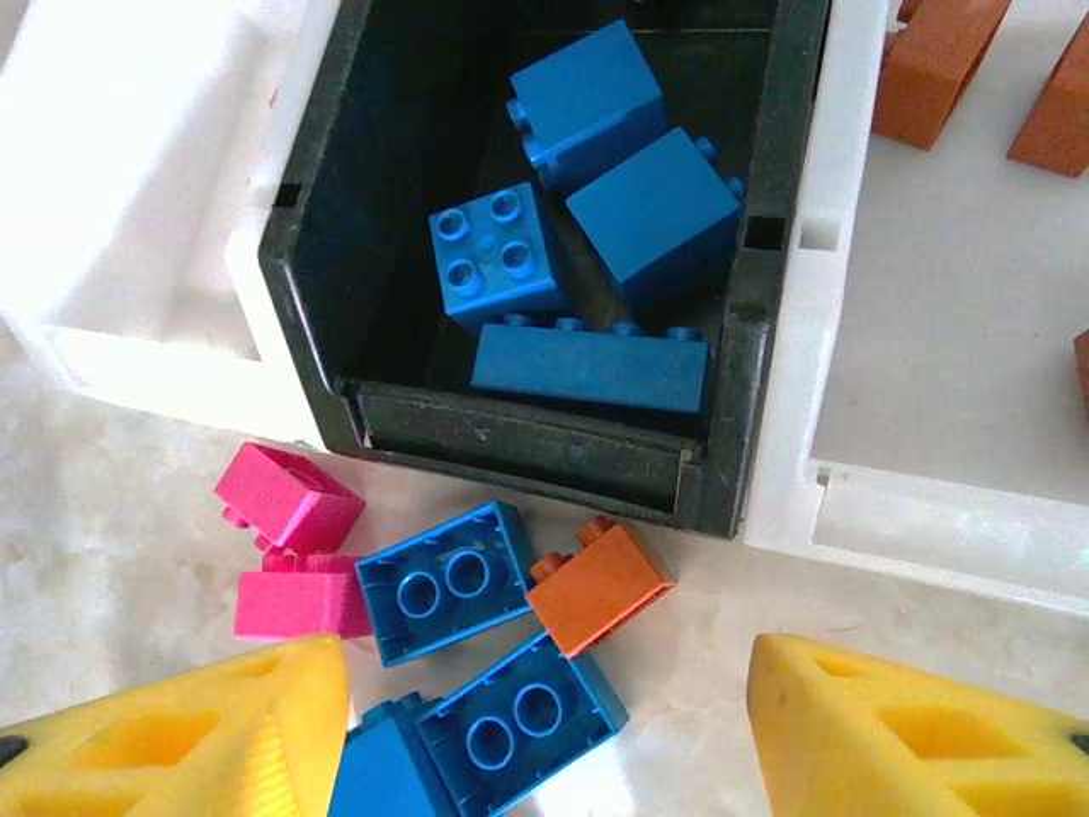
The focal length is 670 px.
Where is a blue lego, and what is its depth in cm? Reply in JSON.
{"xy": [587, 106], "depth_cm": 19.7}
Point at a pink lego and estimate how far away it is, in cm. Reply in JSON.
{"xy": [278, 494], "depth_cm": 20.1}
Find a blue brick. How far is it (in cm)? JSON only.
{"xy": [538, 710], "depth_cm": 17.7}
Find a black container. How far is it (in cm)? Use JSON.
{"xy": [405, 137], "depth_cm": 19.2}
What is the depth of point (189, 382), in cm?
21.0
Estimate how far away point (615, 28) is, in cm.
20.0
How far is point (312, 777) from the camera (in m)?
0.080
